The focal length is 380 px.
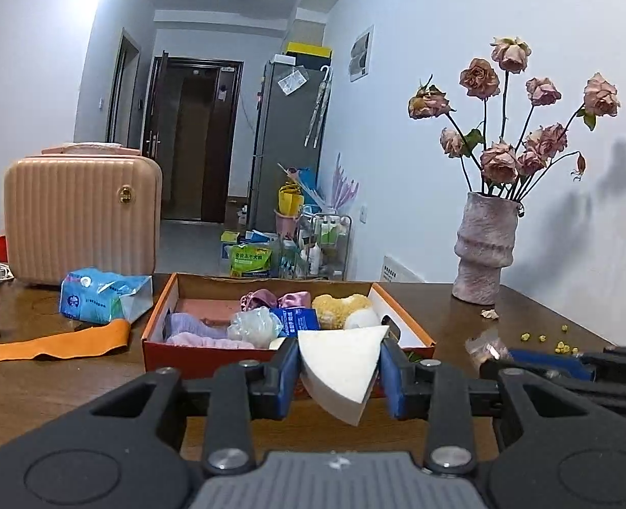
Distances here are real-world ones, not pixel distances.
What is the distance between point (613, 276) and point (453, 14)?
3.825ft

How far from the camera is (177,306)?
530 mm

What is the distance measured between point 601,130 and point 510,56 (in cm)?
31.3

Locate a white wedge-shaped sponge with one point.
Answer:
[340,364]

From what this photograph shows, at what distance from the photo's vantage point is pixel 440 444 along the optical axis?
0.204 ft

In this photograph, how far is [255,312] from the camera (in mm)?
473

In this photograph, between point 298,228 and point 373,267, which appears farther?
point 298,228

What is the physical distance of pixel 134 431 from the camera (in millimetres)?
63

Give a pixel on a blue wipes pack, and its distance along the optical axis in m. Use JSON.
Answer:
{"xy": [98, 295], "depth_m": 0.493}

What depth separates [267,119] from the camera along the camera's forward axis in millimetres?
2999

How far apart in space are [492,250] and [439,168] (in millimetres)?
716

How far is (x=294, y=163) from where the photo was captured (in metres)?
3.13

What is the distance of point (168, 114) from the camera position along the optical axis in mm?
4319

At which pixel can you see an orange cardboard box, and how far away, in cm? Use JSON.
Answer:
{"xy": [159, 316], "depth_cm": 42.6}

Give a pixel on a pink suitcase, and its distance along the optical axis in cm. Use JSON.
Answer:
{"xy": [82, 214], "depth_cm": 55.6}

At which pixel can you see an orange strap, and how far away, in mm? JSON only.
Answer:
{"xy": [52, 346], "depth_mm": 409}

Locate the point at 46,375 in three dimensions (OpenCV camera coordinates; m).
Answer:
(-0.320, 0.142, 0.355)

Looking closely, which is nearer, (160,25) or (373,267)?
(373,267)

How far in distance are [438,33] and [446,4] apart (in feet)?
0.45

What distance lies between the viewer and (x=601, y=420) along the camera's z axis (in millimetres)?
56

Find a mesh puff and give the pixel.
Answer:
[253,326]

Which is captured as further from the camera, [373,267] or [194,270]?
[194,270]

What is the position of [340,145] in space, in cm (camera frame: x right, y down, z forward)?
(18.9, -77.4, 262.9)
